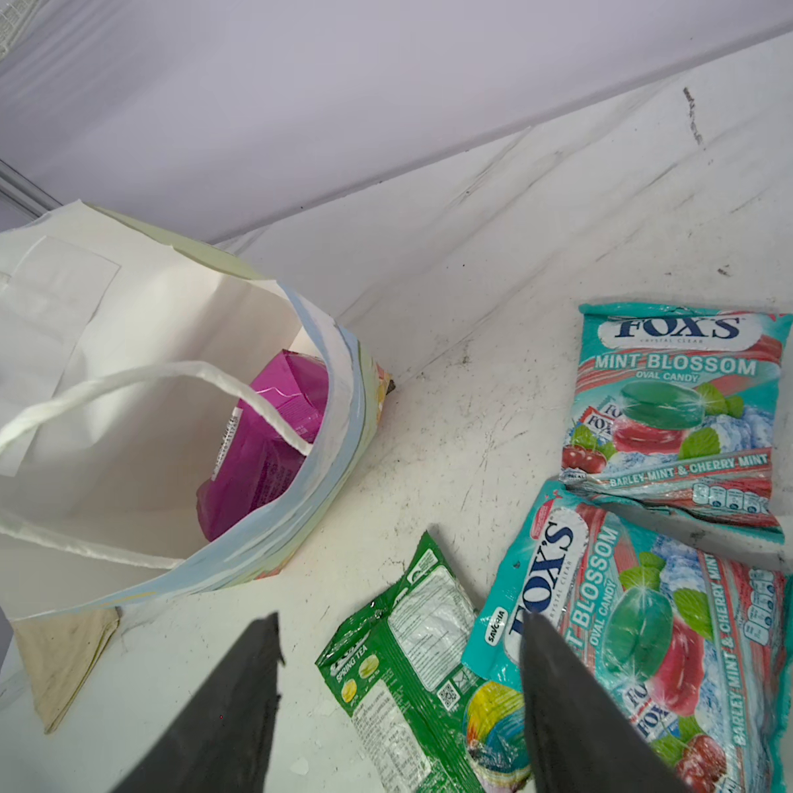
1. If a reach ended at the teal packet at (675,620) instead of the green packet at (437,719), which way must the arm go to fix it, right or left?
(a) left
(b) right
a
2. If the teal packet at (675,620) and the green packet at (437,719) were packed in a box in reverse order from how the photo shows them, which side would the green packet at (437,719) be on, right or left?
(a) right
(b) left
a
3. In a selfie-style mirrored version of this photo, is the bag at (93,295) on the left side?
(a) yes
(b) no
b
